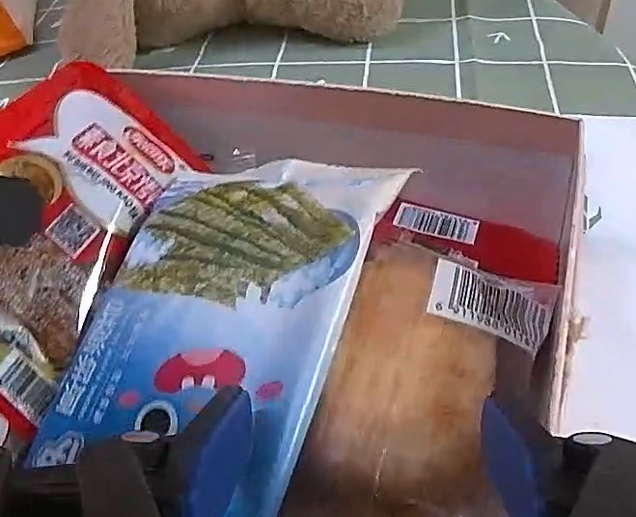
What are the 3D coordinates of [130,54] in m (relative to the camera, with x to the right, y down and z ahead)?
(-0.102, -0.109, 0.369)

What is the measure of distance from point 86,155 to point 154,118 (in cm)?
3.6

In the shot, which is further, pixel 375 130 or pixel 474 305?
pixel 375 130

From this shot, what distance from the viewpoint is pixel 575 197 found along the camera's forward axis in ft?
0.670

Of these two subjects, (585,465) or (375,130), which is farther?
(375,130)

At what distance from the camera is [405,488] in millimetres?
166

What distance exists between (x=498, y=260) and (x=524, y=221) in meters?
0.024

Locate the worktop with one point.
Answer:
(500, 38)

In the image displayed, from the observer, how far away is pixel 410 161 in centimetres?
25.7

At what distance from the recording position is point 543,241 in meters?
0.248

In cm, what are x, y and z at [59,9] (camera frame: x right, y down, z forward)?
(-19.1, -17.9, 48.0)

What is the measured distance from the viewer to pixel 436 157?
252 mm

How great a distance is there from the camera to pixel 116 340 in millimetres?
182

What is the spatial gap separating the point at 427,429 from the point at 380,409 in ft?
0.041

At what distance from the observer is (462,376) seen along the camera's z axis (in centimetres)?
18.0

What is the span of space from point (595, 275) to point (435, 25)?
203 millimetres

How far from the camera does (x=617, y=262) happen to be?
26.6 centimetres

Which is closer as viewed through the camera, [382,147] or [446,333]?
[446,333]
